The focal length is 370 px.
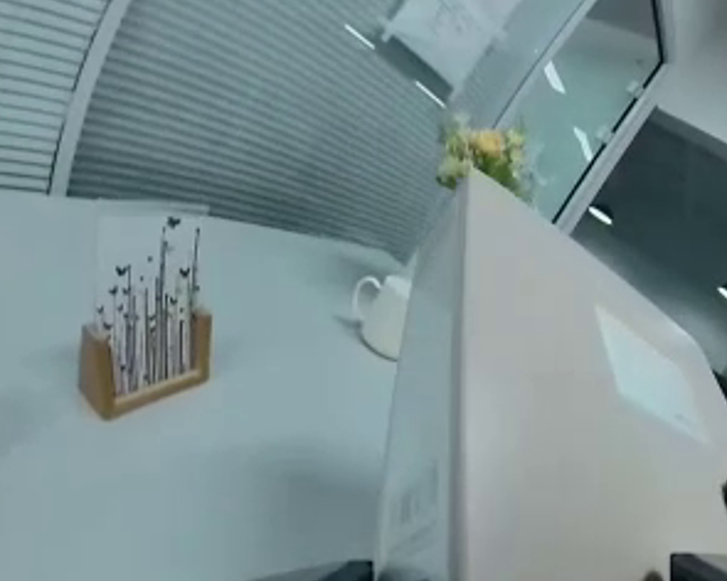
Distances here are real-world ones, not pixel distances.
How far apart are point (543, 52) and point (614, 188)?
4.51m

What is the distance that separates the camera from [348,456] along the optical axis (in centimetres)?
30.9

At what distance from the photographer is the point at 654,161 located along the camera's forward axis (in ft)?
11.71

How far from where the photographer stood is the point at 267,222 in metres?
1.02

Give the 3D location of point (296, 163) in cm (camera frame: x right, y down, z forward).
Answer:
(-17.1, -31.0, 98.0)

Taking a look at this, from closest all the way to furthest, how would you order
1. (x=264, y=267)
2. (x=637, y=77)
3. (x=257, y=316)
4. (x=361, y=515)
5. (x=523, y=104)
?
(x=361, y=515) < (x=257, y=316) < (x=264, y=267) < (x=523, y=104) < (x=637, y=77)

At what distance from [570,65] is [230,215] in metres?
1.33

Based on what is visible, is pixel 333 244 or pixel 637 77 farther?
pixel 637 77

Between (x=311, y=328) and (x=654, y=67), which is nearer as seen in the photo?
(x=311, y=328)

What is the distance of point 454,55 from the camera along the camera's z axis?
39.02 inches

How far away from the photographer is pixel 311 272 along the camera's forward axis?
680mm

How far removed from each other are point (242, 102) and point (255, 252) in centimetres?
39.2

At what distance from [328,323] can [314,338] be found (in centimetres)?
5.6

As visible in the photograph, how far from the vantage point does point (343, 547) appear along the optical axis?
22.2 centimetres

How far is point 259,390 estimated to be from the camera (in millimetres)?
351

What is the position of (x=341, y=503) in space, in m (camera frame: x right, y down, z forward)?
(-0.026, 0.154, 0.259)

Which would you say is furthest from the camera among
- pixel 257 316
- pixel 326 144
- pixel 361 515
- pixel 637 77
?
pixel 637 77

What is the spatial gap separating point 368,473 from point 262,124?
821 millimetres

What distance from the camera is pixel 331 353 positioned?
0.46 m

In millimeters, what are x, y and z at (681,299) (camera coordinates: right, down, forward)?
(5261, -121, 4810)

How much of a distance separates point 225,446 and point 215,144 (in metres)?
0.75

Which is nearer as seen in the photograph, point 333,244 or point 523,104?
point 333,244

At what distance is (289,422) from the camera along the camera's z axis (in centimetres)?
32.6
